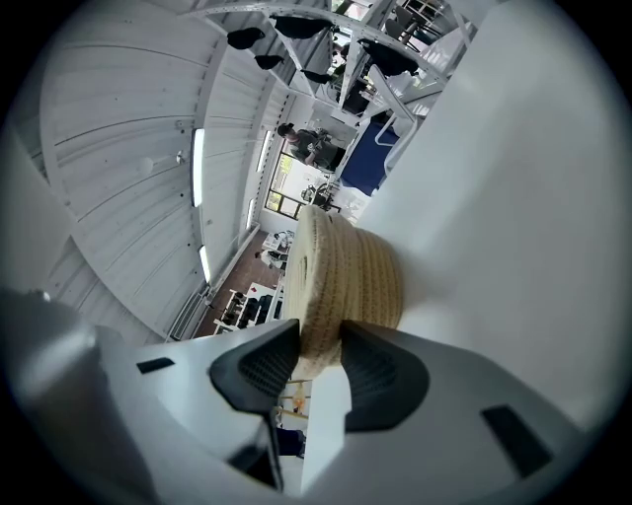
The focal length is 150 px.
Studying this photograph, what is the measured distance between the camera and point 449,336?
0.079 meters

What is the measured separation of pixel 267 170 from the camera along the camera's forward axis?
435.4cm

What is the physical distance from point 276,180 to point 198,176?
3.022 metres

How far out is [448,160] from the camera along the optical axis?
0.413 ft

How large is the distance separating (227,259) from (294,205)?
304.6 centimetres

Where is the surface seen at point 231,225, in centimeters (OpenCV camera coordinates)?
(-292.4, -83.2, 439.1)

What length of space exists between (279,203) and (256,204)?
96.2 centimetres

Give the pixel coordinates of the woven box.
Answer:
[377,284]

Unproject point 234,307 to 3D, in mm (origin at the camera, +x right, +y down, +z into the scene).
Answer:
(-2380, 1544, 3608)

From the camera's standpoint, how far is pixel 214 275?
4.086 meters

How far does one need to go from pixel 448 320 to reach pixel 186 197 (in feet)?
10.718

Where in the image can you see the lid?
(314, 286)

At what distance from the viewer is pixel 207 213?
9.496 feet

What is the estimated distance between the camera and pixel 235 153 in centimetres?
288.1

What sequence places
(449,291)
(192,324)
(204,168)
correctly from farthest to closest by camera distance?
(192,324)
(204,168)
(449,291)

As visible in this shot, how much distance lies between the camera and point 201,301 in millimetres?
3277

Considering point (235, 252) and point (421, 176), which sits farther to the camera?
point (235, 252)

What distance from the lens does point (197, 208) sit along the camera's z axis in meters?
2.266

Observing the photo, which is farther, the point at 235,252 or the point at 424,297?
the point at 235,252
